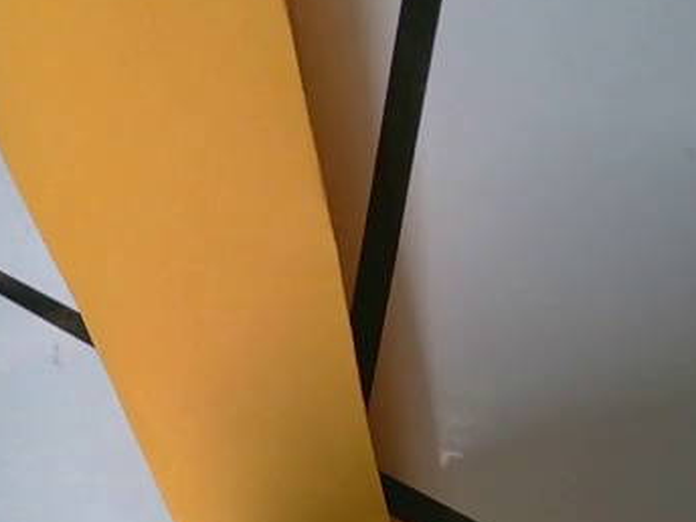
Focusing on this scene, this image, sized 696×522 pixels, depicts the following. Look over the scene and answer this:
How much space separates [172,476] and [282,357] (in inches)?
1.04

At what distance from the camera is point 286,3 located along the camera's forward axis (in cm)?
7.6

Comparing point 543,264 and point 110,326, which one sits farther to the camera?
point 110,326

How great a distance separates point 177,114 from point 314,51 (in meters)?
0.015

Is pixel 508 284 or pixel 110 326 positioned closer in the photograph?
pixel 508 284

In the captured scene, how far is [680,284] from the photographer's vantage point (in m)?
0.061

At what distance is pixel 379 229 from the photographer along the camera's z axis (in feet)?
0.250

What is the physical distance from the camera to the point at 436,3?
0.070 metres

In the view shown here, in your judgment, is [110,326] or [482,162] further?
[110,326]

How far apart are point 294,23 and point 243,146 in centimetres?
1.3

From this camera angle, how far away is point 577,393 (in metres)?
0.066

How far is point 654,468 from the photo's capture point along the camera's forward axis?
0.063 metres

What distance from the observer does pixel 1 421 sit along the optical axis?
0.128 meters

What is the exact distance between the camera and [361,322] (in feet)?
0.258

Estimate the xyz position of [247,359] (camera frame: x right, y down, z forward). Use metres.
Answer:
(-0.011, 0.010, 0.083)

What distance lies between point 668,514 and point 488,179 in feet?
0.098

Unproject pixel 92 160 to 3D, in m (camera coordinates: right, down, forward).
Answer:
(-0.029, -0.012, 0.091)

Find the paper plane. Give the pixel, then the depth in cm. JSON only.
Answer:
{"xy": [179, 221], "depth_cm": 8.5}
